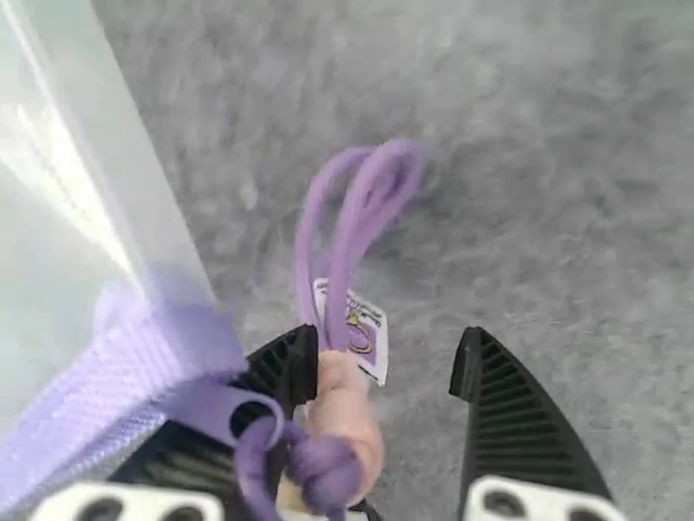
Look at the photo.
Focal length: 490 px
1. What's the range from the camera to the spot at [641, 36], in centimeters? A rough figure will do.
17 centimeters from the camera.
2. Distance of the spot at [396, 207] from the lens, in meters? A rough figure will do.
About 0.18 meters from the camera.
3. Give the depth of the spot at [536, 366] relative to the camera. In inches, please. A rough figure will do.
Estimated at 8 inches.
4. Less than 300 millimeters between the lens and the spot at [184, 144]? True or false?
true
